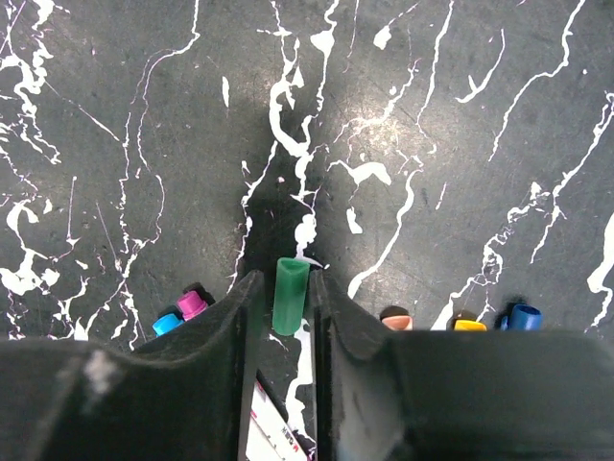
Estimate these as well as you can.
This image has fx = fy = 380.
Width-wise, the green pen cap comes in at 1.2 cm.
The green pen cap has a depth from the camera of 15.1 cm.
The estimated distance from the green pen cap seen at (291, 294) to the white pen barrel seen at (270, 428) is 6.8 cm.
